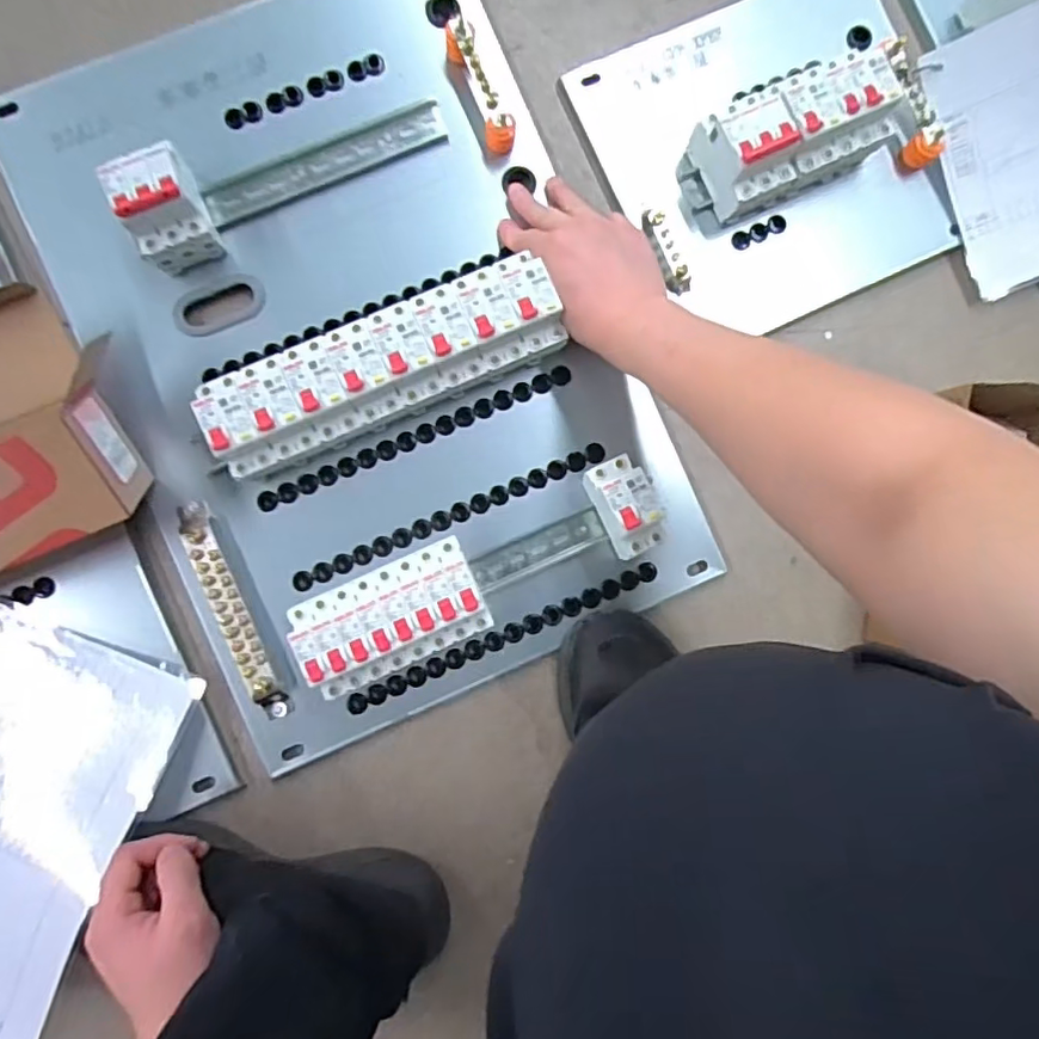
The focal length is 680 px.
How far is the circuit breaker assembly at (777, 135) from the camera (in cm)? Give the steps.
Endpoints: (676, 179), (907, 69)
True span ≈ 21.4 cm
Span in pixels = sqrt((907 - 676)^2 + (179 - 69)^2) = 256 px
Depth = focal length * true span / span in pixels = 680 * 21.4 / 256 = 56.8 cm
